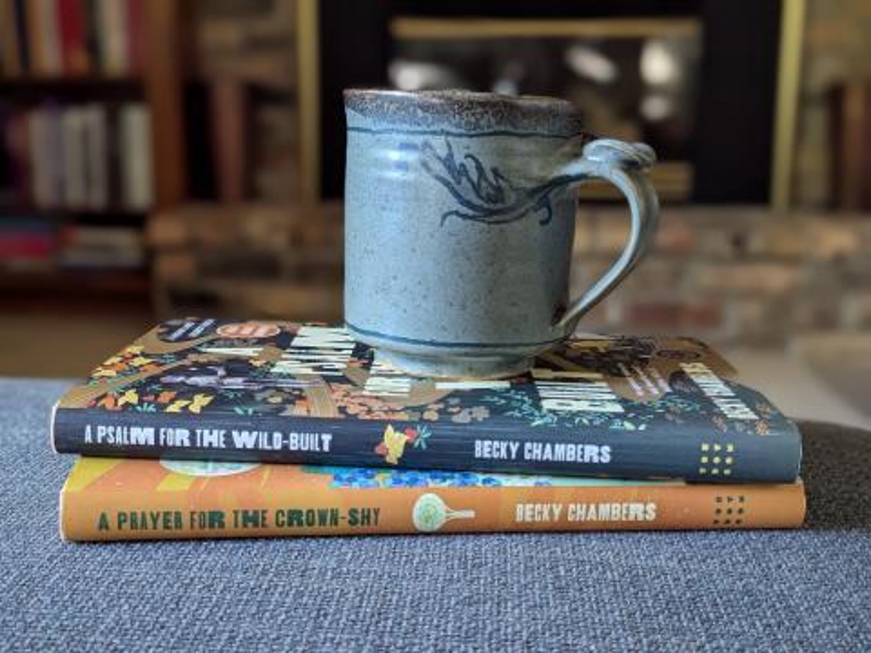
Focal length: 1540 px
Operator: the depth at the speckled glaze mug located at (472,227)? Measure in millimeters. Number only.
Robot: 464
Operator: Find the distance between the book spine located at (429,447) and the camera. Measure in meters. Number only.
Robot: 0.435
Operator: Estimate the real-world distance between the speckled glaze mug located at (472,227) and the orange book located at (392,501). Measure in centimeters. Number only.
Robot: 8.8
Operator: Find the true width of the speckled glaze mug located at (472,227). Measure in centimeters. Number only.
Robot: 9.3
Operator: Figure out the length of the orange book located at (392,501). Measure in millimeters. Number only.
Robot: 208
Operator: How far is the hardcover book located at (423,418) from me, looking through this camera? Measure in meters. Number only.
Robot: 0.441
